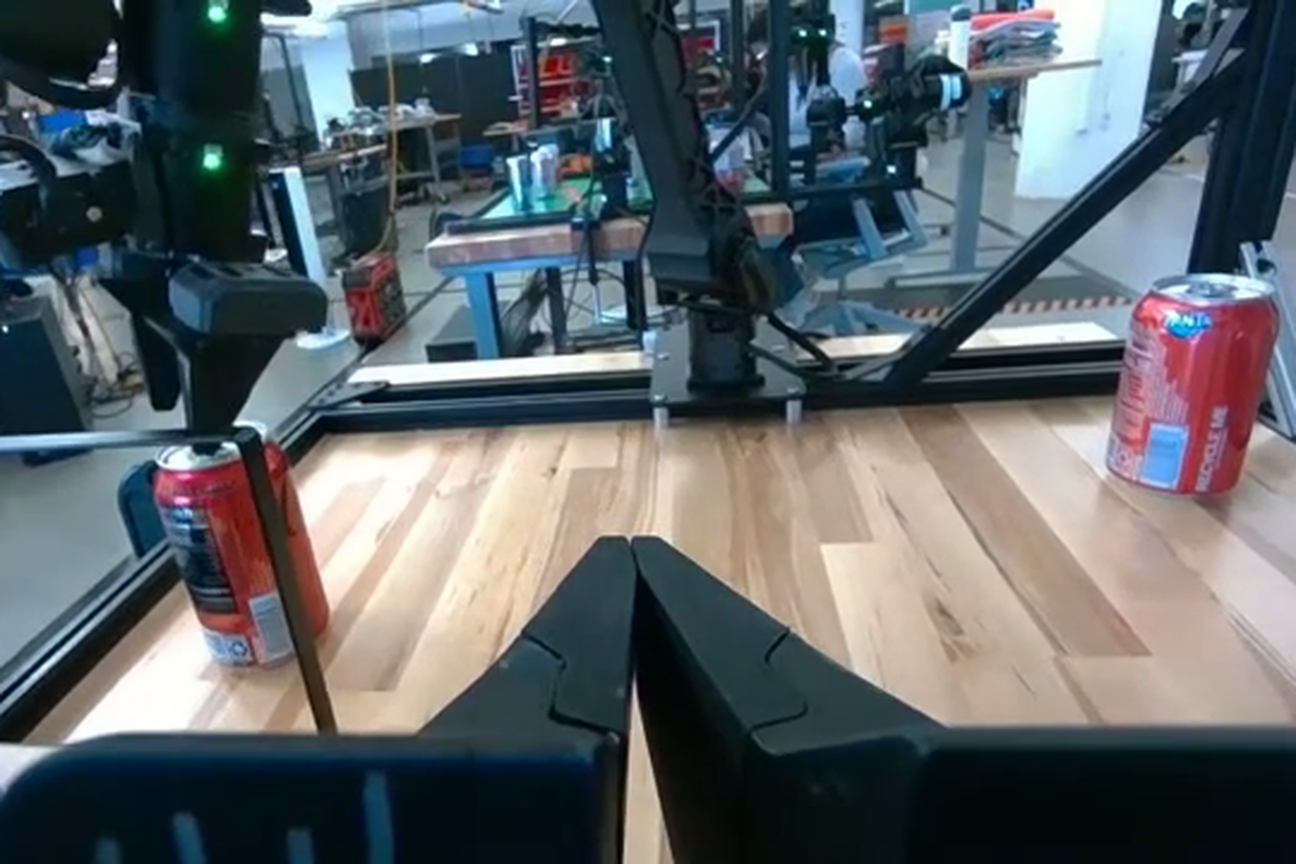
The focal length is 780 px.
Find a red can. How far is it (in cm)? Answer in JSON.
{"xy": [1206, 320], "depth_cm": 42.0}
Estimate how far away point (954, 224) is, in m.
3.873
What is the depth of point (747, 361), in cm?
64.9
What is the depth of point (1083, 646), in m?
0.362
